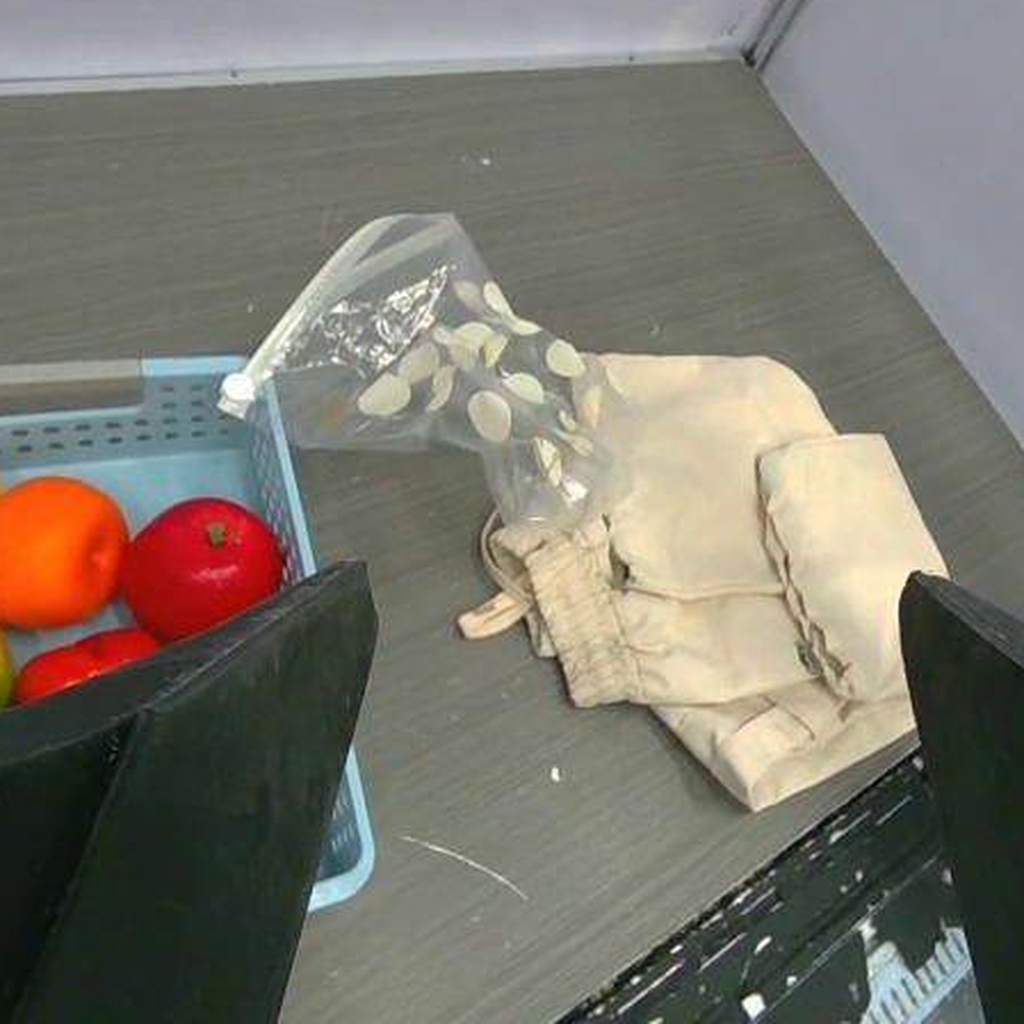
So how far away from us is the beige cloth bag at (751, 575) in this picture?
about 0.650 meters
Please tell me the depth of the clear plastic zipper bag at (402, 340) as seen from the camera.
about 0.511 meters
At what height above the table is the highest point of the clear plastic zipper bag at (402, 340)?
about 0.146 meters
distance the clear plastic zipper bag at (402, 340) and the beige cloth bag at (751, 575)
about 0.296 meters
